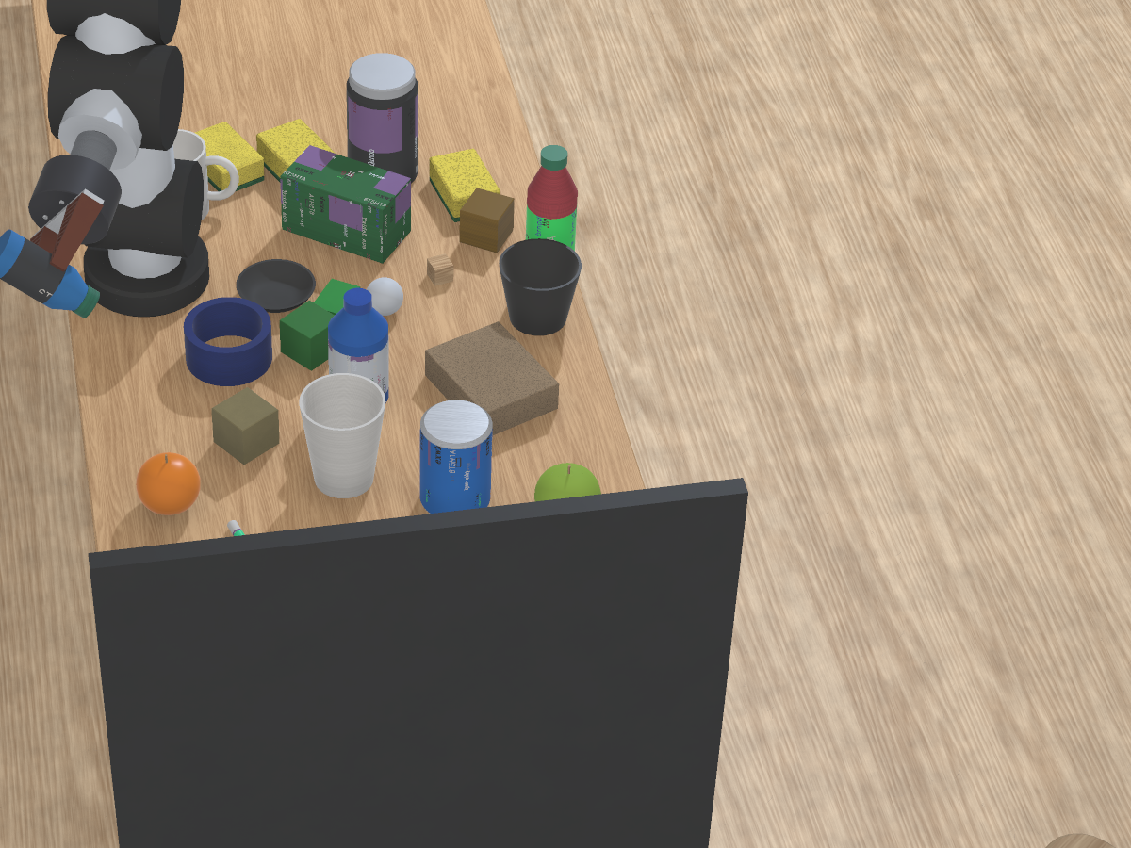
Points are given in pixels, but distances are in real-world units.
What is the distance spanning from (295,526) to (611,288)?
1436 millimetres

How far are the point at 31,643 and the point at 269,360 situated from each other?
788 millimetres

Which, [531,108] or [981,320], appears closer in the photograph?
[981,320]

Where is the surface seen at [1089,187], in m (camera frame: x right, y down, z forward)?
(0.838, -0.379, 4.500)

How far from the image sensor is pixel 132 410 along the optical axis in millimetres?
3028

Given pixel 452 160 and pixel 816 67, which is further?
pixel 816 67

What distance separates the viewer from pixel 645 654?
105.71 inches

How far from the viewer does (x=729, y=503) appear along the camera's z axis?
2570 mm

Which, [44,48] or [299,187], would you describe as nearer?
[299,187]

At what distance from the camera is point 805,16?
483.0 centimetres

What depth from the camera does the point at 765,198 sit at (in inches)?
175.02

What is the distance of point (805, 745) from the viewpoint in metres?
3.596

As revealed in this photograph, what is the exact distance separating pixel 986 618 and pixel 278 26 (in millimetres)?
1222

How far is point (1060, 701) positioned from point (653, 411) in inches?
29.65

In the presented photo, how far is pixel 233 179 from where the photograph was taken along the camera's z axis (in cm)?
325.5

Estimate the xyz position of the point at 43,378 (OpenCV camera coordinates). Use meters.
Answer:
(-0.754, -0.066, 4.063)

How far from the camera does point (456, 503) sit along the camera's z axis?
9.508 feet
